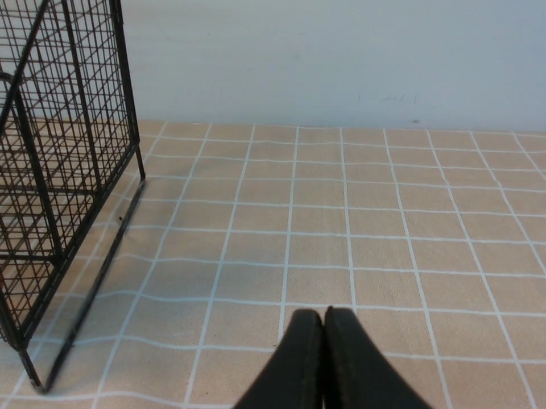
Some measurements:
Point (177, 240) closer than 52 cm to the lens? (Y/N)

Y

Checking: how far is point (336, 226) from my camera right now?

Approx. 42.3 cm

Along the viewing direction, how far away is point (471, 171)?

Approx. 49.8 cm

